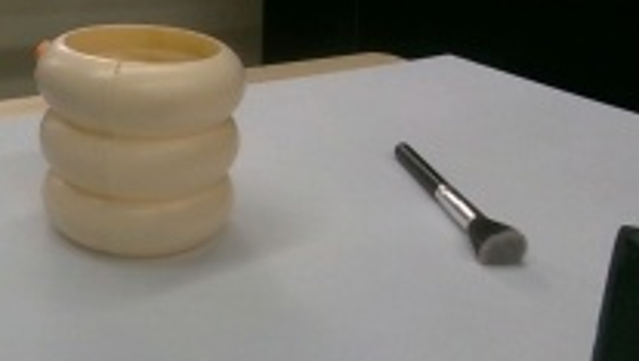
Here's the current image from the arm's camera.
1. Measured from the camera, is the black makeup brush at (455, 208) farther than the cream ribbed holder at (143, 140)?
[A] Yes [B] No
A
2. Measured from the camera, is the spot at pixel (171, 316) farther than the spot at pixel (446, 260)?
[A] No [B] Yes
A
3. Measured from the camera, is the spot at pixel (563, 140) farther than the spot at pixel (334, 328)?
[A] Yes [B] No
A
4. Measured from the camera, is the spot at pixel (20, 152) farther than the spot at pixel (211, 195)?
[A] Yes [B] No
A
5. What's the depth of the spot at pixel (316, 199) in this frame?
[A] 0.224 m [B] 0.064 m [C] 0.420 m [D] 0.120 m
C
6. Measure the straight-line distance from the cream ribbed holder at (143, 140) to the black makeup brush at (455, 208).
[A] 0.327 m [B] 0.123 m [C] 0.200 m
C
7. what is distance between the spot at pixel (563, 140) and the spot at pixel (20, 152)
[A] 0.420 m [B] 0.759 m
A
